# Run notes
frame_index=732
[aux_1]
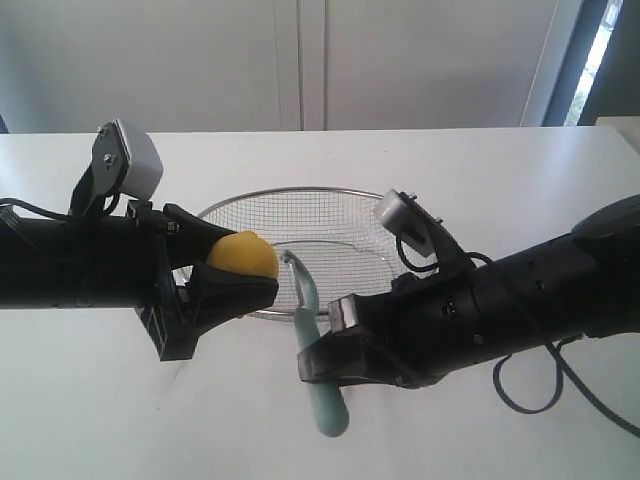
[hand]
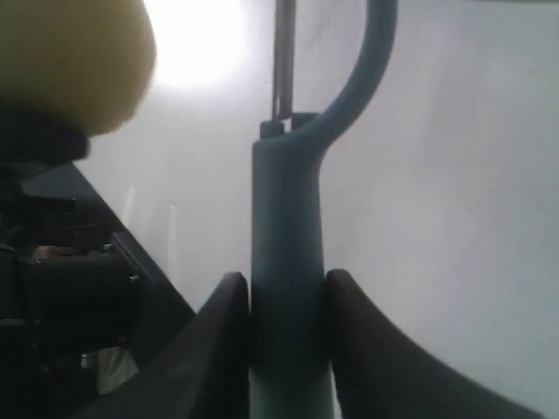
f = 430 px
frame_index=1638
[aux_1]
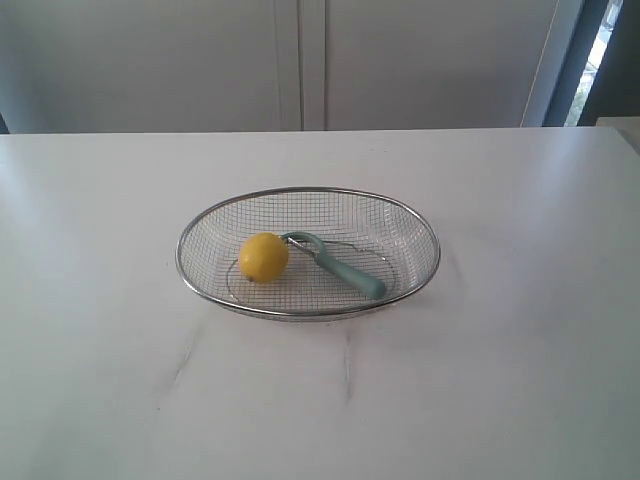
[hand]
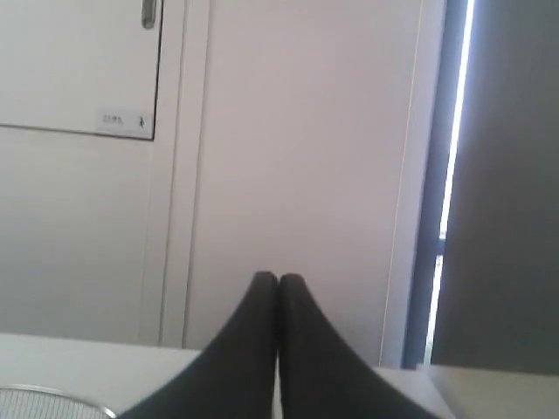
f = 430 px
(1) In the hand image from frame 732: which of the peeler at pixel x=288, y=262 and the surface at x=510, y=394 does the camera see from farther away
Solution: surface at x=510, y=394
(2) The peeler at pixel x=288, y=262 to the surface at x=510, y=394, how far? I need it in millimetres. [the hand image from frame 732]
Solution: 142
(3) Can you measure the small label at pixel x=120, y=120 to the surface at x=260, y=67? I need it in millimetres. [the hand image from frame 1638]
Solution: 382
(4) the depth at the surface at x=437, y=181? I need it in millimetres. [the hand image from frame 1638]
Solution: 1063
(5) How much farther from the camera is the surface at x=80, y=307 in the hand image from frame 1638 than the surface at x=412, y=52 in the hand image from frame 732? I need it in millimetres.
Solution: 884
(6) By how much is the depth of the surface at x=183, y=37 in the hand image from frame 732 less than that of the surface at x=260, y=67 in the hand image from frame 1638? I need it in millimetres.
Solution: 669
